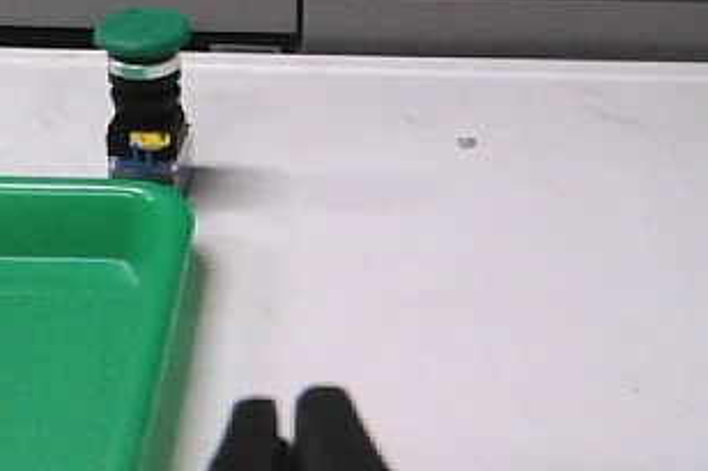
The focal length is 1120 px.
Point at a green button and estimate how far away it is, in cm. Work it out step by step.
Pixel: (134, 35)
Endpoints: (95, 35), (189, 35)
Span in pixels = 189 - 95 = 94 px
Physical span: about 3.6 cm
Depth = focal length * physical span / span in pixels = 1120 * 3.6 / 94 = 42.9 cm
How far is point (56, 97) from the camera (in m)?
0.56
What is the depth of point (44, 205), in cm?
43.2
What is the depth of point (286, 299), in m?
0.42
